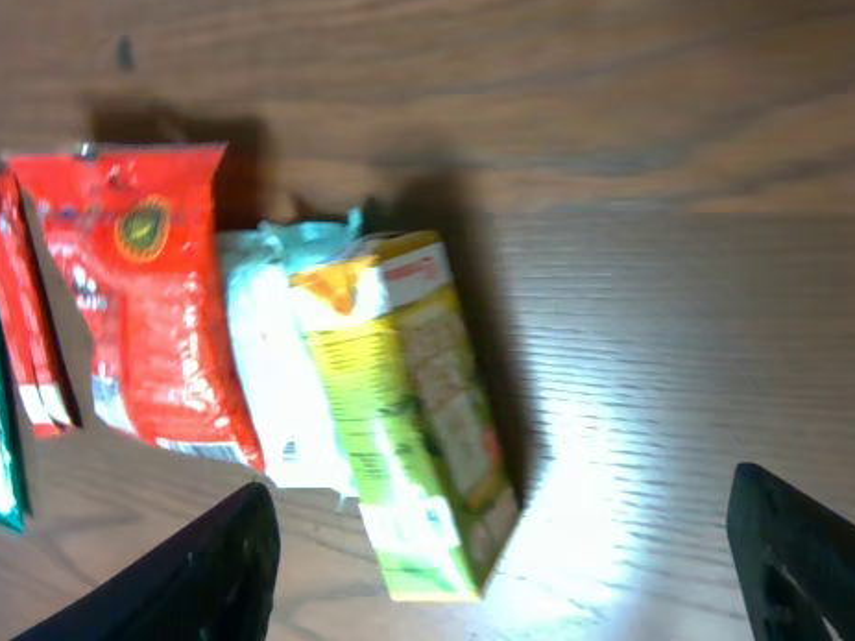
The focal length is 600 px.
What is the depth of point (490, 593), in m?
0.283
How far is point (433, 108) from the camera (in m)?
0.237
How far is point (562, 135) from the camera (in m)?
0.222
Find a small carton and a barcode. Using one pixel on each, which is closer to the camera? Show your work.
Small carton: pixel (375, 305), depth: about 20.2 cm
Barcode: pixel (211, 449), depth: about 28.7 cm
Compare the depths: 20.2 < 28.7
Closer: small carton
